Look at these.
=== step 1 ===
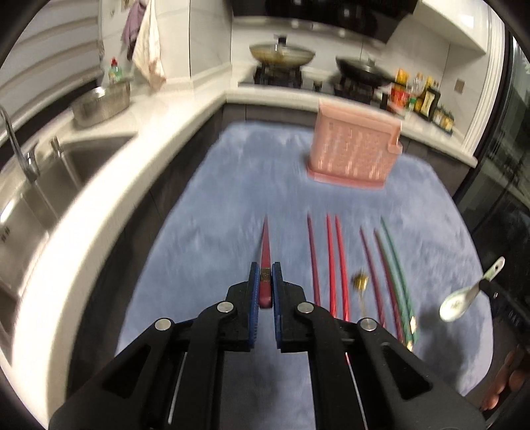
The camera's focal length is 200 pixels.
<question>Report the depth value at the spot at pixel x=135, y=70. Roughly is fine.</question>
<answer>Around 56 cm.</answer>
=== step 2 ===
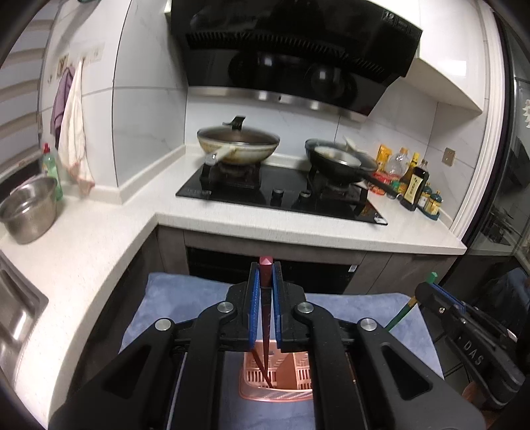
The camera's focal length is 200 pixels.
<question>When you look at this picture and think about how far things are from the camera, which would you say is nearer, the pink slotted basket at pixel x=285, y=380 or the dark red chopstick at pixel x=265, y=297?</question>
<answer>It looks like the dark red chopstick is nearer.</answer>
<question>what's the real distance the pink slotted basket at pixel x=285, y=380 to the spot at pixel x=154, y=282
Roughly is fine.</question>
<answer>My estimate is 34 cm.</answer>
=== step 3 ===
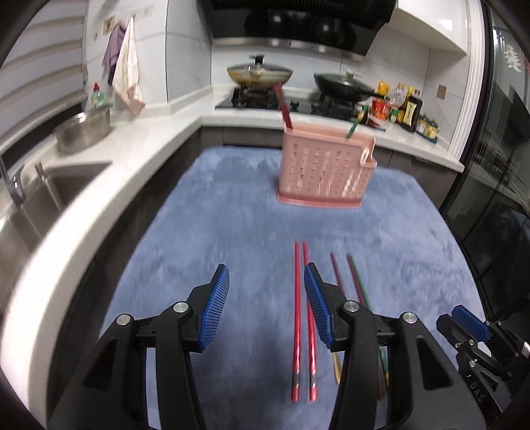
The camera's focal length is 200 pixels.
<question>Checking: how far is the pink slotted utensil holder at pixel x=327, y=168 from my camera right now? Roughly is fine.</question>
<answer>About 35 cm.</answer>
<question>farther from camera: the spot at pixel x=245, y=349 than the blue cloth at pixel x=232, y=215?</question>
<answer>Nope</answer>
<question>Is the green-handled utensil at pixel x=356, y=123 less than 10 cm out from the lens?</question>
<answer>Nope</answer>
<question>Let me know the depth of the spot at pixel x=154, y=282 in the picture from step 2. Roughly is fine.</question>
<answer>Close to 40 cm.</answer>
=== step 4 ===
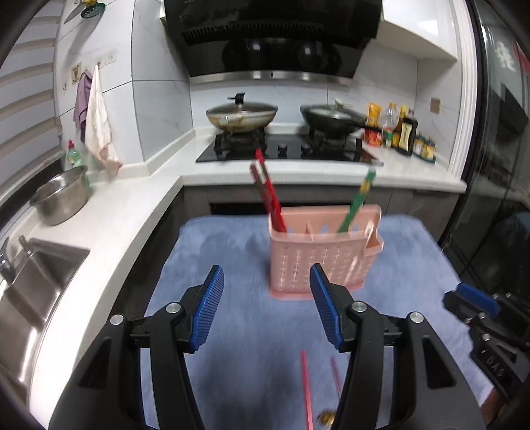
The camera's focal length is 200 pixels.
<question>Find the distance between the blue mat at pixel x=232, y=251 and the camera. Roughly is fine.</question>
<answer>43 cm from the camera.</answer>
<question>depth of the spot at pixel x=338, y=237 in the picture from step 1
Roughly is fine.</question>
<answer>Approximately 31 cm.</answer>
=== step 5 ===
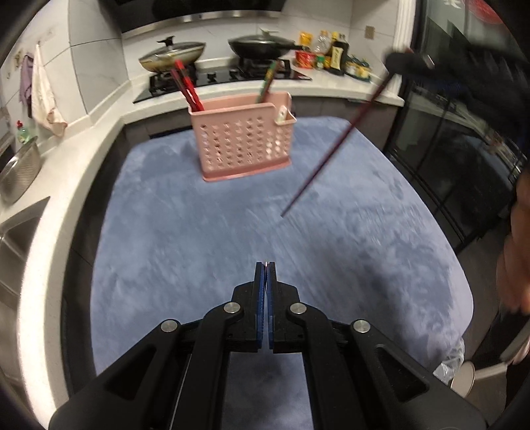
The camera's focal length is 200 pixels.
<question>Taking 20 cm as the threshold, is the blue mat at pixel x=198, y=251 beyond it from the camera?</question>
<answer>Yep</answer>
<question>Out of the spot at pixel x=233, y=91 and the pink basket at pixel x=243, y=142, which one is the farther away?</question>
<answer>The spot at pixel x=233, y=91 sits farther back.</answer>
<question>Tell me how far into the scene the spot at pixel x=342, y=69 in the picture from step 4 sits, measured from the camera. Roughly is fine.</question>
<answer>81 cm or so.</answer>
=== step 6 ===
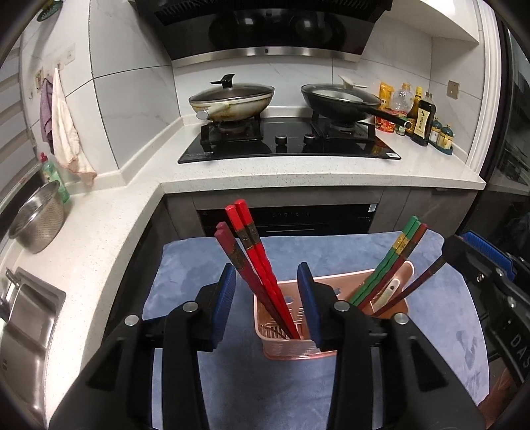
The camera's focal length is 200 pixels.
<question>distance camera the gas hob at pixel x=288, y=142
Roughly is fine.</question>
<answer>Maybe 66 cm.</answer>
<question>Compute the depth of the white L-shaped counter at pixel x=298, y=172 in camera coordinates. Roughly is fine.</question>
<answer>Around 52 cm.</answer>
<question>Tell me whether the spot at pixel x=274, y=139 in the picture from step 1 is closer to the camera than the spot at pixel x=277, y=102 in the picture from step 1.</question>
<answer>Yep</answer>
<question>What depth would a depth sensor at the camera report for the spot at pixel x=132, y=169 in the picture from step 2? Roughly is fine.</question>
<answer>The depth is 57 cm.</answer>
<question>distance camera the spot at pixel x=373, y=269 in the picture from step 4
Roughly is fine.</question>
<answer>I'd say 38 cm.</answer>
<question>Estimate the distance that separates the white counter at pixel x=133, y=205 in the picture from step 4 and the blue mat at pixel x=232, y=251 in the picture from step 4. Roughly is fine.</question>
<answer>Close to 32 cm.</answer>
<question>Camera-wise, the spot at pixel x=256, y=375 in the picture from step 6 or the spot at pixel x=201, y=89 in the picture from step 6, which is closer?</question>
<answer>The spot at pixel x=256, y=375 in the picture from step 6 is the nearer one.</answer>
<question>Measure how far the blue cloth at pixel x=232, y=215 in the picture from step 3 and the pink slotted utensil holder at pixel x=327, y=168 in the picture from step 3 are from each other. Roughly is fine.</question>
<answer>Best guess: 19 cm.</answer>
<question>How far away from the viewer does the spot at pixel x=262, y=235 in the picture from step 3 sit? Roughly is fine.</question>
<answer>Somewhere near 34 cm.</answer>
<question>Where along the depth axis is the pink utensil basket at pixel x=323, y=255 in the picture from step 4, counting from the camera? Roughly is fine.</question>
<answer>About 27 cm.</answer>
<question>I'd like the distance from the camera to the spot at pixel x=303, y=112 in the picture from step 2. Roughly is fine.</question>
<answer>Around 91 cm.</answer>
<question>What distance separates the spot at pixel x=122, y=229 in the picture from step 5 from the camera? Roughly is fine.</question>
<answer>It's roughly 31 cm from the lens.</answer>
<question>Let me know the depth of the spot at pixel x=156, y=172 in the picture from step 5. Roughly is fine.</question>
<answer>The spot at pixel x=156, y=172 in the picture from step 5 sits about 40 cm away.</answer>
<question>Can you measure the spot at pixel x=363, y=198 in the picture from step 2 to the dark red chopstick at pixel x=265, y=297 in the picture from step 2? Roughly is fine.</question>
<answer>About 76 cm, straight-line.</answer>
